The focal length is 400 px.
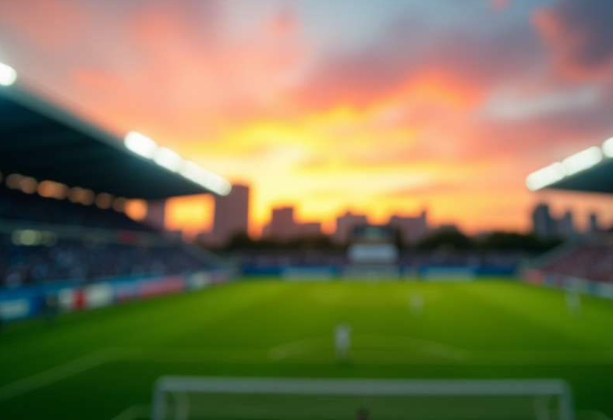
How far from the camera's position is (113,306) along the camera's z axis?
1182 inches

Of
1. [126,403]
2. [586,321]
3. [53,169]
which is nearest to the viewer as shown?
[126,403]

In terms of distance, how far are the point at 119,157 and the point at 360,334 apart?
927 inches

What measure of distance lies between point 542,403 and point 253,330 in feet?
45.7

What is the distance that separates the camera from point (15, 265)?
89.9ft

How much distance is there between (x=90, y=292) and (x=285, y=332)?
1639 cm

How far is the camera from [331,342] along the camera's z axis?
57.2ft

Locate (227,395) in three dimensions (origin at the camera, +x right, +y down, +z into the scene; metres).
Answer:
(-2.06, 5.05, 11.23)

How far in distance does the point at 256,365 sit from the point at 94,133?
63.7 feet

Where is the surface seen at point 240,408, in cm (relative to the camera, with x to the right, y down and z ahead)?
(-156, 499, 1032)

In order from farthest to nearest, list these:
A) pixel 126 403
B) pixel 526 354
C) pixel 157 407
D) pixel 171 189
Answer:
1. pixel 171 189
2. pixel 526 354
3. pixel 126 403
4. pixel 157 407

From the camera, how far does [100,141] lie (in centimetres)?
2763

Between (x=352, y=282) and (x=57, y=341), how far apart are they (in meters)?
35.0

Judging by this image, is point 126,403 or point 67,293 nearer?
point 126,403

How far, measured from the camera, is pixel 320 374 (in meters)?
13.0

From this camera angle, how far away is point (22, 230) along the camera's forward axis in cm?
3106

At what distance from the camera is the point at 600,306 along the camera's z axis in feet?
84.6

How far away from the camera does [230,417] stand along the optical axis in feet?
32.4

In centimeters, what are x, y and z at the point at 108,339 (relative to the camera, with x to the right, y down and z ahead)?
(-863, 579, 1903)

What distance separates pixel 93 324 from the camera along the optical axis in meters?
22.9

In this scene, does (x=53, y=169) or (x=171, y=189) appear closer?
(x=53, y=169)

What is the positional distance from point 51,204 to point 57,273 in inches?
427
